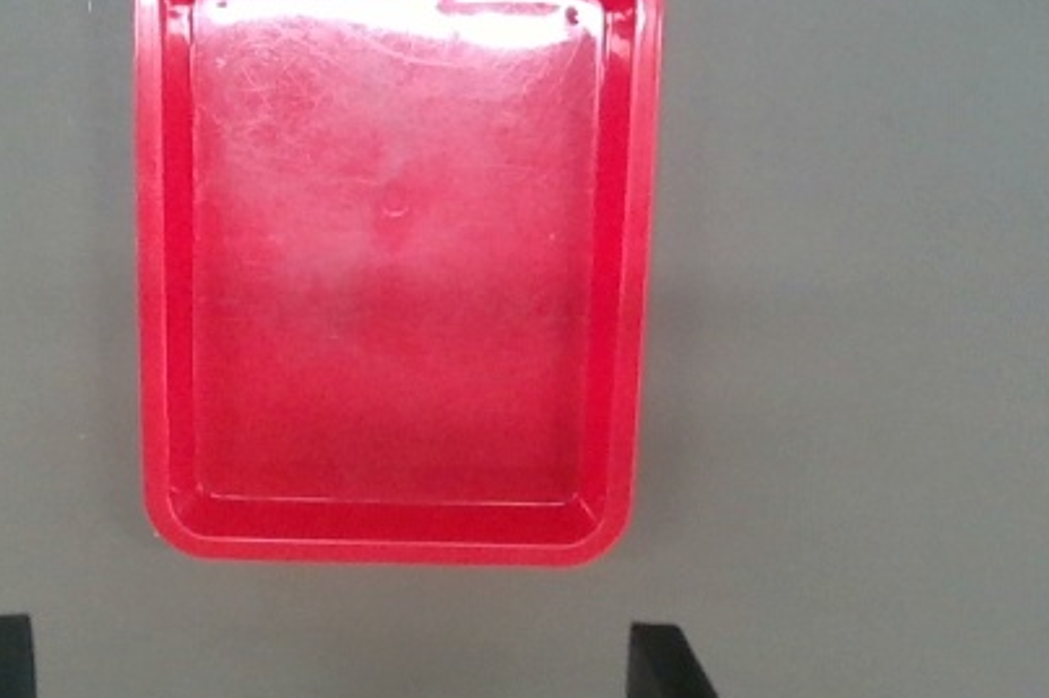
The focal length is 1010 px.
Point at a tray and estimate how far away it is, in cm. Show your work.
Position in the image: (396, 123)
Opposite edges: (138, 239), (646, 251)
Span in pixels = √((646 − 138)² + (251 − 239)²) = 508 px
True span ≈ 26.6 cm
Distance = focal length × true span / span in pixels = 1010 × 26.6 / 508 = 52.9 cm
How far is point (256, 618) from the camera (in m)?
0.588
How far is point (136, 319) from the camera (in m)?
0.560
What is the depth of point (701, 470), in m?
0.574
